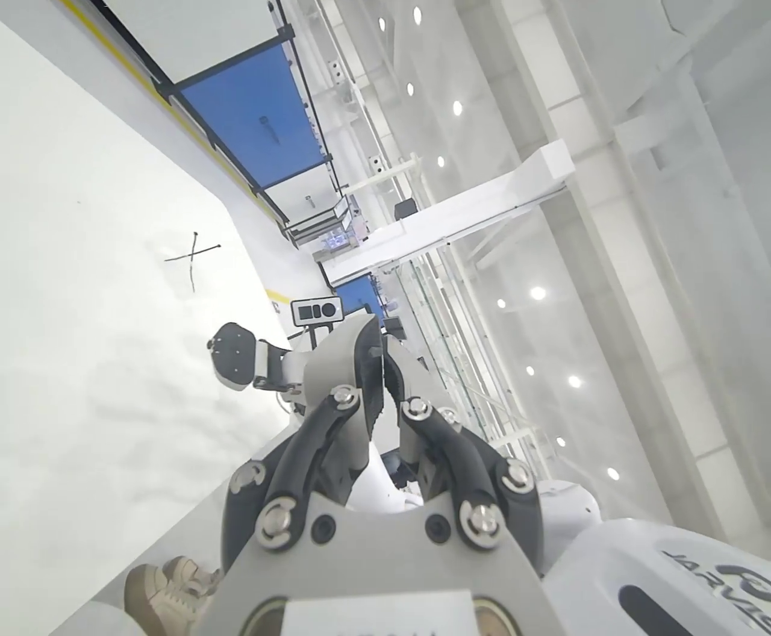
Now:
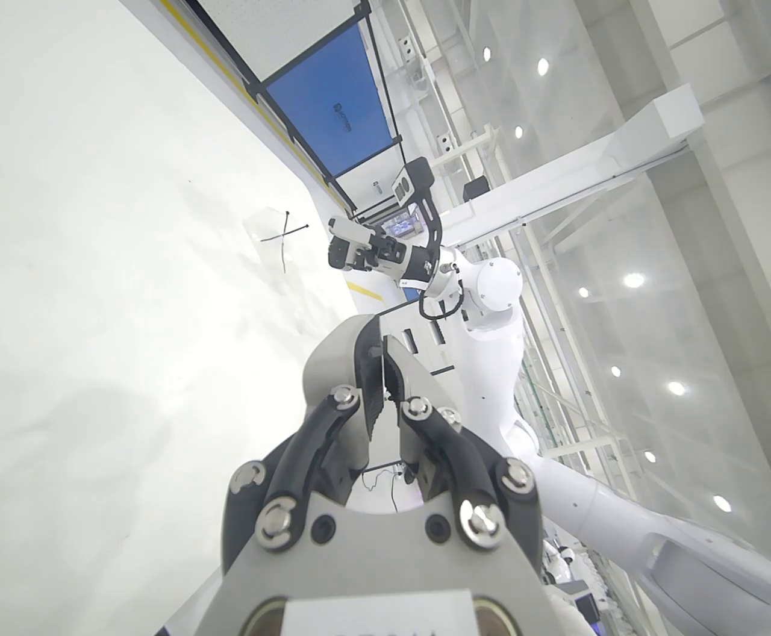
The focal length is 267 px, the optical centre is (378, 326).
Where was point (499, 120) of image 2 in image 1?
[424, 148]
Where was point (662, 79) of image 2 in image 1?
[545, 133]
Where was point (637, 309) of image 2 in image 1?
[541, 317]
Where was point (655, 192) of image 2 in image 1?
[546, 220]
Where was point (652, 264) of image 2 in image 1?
[550, 280]
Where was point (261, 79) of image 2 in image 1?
[175, 81]
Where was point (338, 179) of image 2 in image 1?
[268, 190]
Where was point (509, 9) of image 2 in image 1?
[428, 56]
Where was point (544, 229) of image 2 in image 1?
[467, 248]
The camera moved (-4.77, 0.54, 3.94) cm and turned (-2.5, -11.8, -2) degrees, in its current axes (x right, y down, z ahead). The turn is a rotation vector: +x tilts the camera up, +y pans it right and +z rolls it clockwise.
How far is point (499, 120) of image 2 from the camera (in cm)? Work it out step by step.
Same point in image 1: (424, 148)
Lens distortion: small
Corrected for the turn = (424, 148) rotated by (2.5, 11.8, 2) degrees = (493, 121)
Shift in x = 493 - 499 = -6 px, too small to triangulate
Estimated depth: about 392.7 cm
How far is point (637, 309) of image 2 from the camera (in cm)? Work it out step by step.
Same point in image 1: (541, 317)
Lens distortion: small
Corrected for the turn = (541, 317) rotated by (2.5, 11.8, 2) degrees = (630, 310)
Shift in x = 630 - 637 = -7 px, too small to triangulate
Estimated depth: about 320.4 cm
